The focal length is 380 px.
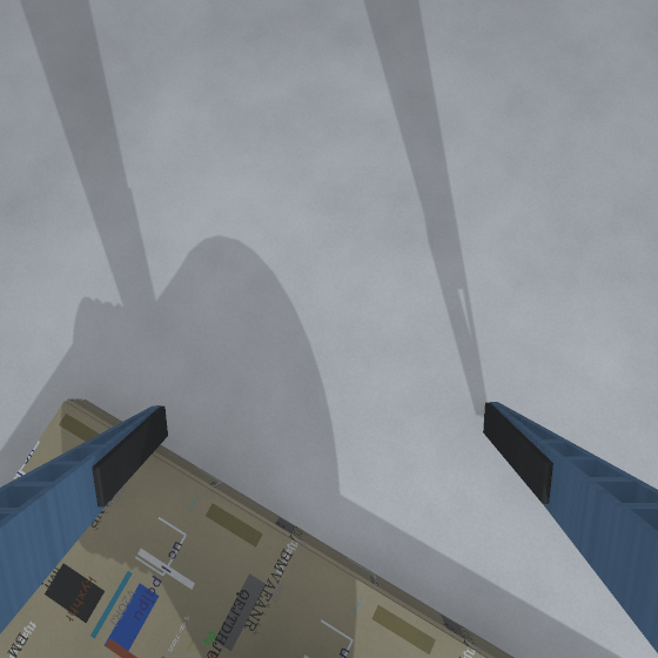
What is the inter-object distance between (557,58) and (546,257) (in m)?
0.093

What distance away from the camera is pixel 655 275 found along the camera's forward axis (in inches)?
5.64

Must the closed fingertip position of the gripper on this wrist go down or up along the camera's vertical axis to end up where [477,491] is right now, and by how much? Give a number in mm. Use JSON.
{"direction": "down", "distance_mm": 24}

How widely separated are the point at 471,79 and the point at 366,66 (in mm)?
46

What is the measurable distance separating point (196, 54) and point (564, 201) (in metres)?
0.171

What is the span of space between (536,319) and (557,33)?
13.1cm

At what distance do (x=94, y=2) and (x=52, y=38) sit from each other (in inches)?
1.03

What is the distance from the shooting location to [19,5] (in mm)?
181

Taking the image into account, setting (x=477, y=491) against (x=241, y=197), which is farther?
(x=241, y=197)

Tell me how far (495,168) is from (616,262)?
0.192ft

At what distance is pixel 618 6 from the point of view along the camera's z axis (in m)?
0.169

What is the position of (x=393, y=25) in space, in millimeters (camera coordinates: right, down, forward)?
(29, -136, 171)

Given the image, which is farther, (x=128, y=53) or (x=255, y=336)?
(x=128, y=53)

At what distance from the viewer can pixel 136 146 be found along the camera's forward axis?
0.163 meters

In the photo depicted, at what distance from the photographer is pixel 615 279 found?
0.471 feet

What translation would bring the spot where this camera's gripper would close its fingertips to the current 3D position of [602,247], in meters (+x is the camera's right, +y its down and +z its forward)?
(0.106, -0.062, 0.015)

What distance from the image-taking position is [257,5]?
0.578ft

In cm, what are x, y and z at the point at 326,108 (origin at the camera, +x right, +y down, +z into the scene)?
(-0.1, -9.4, 16.3)

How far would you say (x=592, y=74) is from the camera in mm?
162

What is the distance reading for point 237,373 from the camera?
5.55 inches

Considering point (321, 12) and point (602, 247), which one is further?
point (321, 12)

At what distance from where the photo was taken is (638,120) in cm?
15.7

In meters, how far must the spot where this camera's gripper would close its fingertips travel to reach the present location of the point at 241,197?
0.095

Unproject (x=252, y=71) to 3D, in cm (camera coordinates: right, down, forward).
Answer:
(-3.4, -11.4, 16.9)

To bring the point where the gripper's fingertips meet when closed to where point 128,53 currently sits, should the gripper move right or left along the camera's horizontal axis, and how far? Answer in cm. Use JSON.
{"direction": "left", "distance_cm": 8.9}
